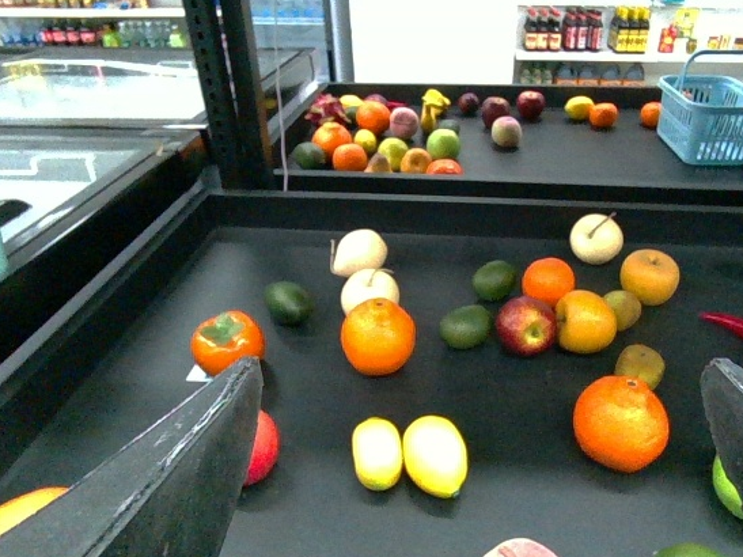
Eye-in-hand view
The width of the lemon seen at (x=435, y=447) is 65 mm.
